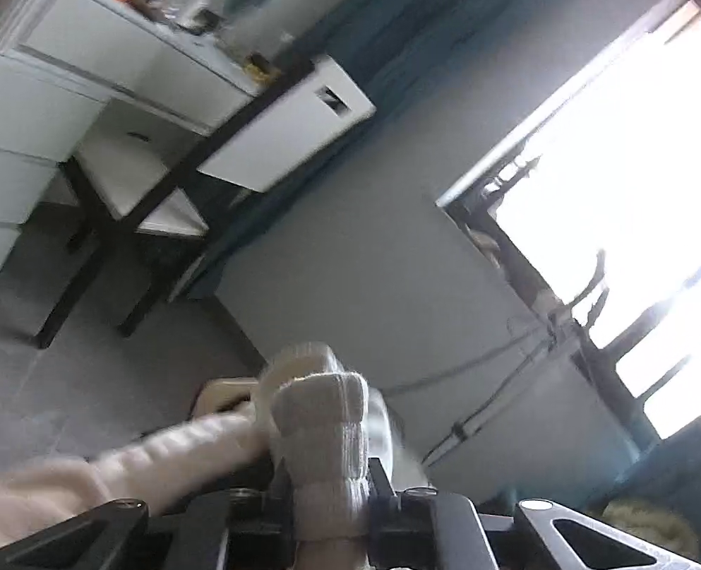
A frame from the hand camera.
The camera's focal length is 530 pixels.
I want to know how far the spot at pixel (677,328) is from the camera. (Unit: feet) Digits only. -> 5.3
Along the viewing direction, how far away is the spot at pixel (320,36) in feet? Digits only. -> 6.0
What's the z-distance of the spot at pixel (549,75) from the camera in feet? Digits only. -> 5.6
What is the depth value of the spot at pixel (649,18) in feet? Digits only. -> 5.3
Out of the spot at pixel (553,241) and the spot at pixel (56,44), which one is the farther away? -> spot at pixel (553,241)
